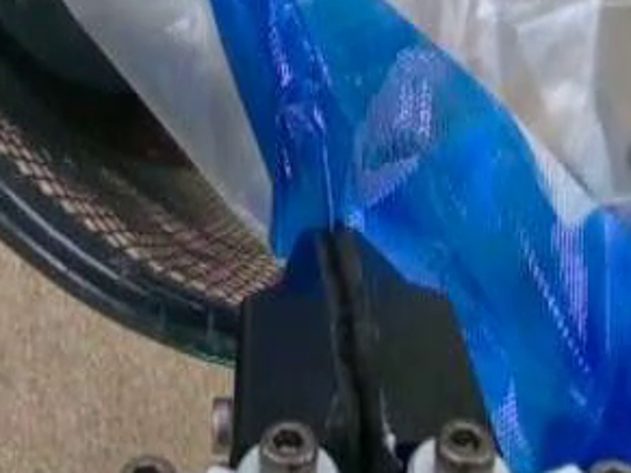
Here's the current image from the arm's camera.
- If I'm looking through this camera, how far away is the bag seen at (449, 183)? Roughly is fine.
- 14 cm.
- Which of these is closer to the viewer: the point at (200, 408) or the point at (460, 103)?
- The point at (460, 103).
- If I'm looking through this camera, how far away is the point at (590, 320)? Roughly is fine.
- 14 cm.
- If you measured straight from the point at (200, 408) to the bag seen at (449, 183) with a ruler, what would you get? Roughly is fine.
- 31 cm.
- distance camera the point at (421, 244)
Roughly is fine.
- 14 cm.
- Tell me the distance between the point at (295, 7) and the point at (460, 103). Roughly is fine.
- 3 cm.
